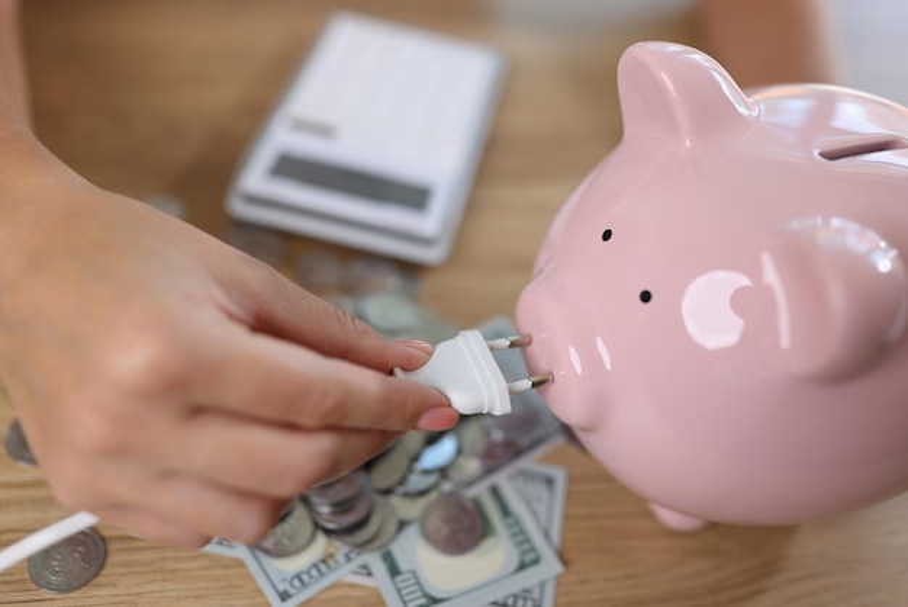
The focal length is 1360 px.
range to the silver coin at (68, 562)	506 mm.
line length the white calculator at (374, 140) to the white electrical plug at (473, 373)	223 mm.
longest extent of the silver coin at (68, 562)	30 mm.
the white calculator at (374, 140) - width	139 mm.
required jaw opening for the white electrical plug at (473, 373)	28 mm.
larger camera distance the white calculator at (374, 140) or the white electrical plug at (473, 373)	The white calculator.
